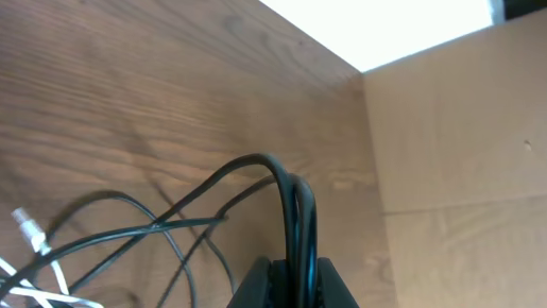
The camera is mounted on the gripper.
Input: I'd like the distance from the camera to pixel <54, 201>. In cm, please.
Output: 31.0
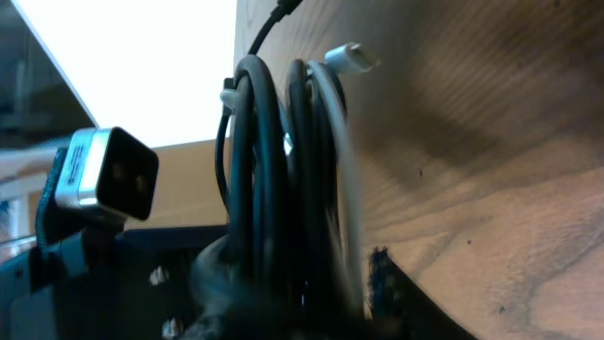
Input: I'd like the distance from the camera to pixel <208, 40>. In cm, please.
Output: 70.9
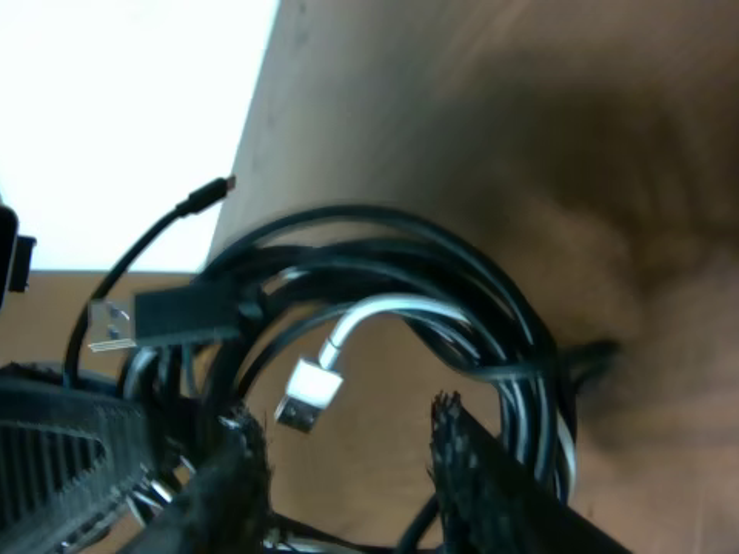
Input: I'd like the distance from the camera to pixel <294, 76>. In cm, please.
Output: 49.3
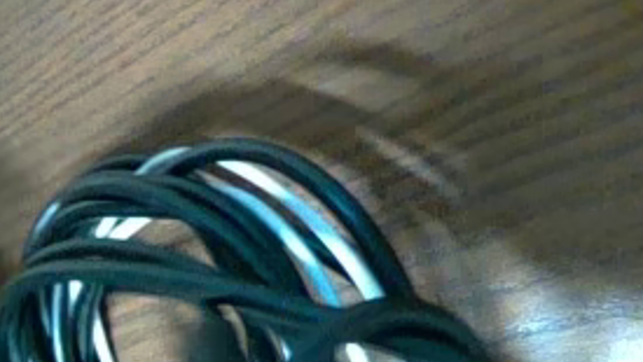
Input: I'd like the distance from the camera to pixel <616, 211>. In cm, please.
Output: 14.2
